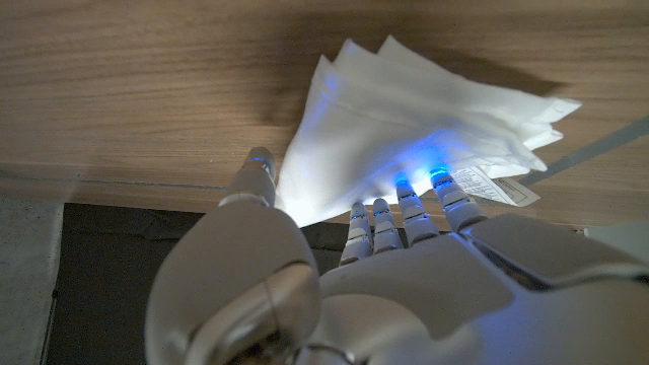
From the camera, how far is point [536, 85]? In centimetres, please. ~10.8 centimetres
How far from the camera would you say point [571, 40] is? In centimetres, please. ~8.6 centimetres
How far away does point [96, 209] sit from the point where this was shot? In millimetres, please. ~817 millimetres
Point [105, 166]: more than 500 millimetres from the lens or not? No
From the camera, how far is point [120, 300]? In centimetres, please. ~75.9 centimetres
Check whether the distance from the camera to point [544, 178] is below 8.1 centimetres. No
